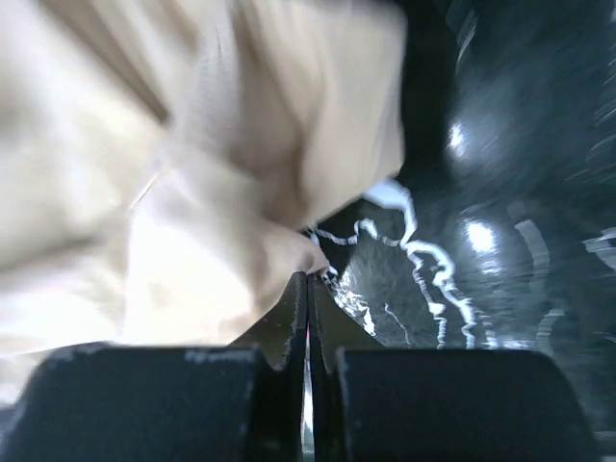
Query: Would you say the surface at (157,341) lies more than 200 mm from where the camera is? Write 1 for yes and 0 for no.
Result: 1
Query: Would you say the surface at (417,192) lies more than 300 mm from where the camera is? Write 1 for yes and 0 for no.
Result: 0
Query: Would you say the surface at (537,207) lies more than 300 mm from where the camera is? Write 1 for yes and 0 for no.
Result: 0
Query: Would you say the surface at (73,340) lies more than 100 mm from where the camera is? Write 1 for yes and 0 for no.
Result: 1
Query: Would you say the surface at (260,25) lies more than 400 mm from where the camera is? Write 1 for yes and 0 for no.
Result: 0
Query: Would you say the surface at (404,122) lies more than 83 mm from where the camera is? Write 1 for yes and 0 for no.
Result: 1
